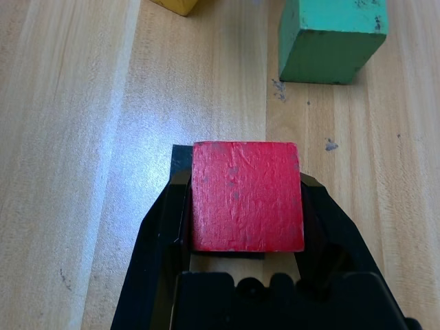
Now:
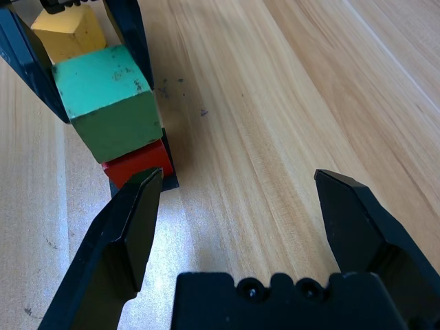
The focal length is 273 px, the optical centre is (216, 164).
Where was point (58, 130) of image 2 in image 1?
[117, 101]
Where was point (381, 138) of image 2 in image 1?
out of view
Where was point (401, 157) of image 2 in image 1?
out of view
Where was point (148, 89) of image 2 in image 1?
moved
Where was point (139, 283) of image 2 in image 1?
on the gripper
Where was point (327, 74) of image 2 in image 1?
out of view
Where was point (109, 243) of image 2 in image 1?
on the gripper
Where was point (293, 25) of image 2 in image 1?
out of view
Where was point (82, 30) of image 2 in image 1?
out of view
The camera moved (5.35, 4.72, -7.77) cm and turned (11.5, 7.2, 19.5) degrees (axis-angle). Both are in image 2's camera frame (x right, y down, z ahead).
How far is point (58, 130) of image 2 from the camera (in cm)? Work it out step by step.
In image 1: (117, 101)
Lens distortion: small
With the camera's turn undone = (117, 101) rotated by (-11.5, -7.2, -19.5) degrees = (71, 198)
Parallax in y = 198 − 130 = 68 px
Pixels from centre = 198 − 164 = 34 px
Depth = (focal length × move down − pixels from centre × move ahead) / parallax = (273 × 4.72 − 34 × (-7.77)) / 68 = (1288.56 − (-264.18)) / 68 = 1552.74 / 68 = 22.8 cm
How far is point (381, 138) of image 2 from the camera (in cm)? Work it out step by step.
In image 1: out of view, so can't triangulate
Depth ≈ 21.6 cm
